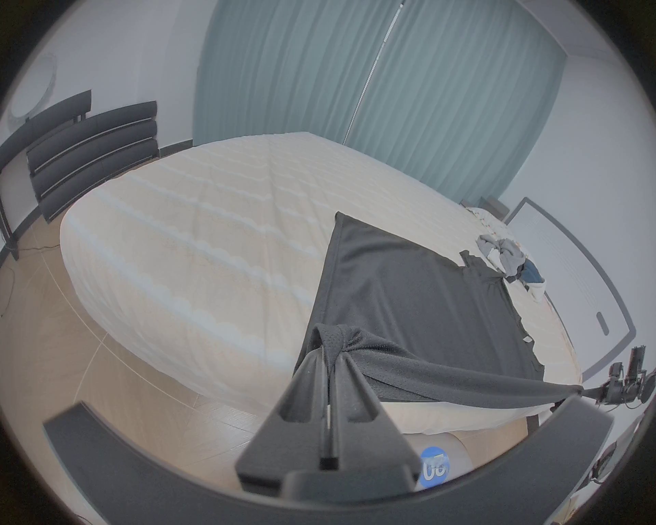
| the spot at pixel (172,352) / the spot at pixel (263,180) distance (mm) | 363 |
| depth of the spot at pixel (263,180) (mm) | 368 |
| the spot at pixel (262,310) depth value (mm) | 174 |
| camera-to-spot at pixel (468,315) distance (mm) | 247 |
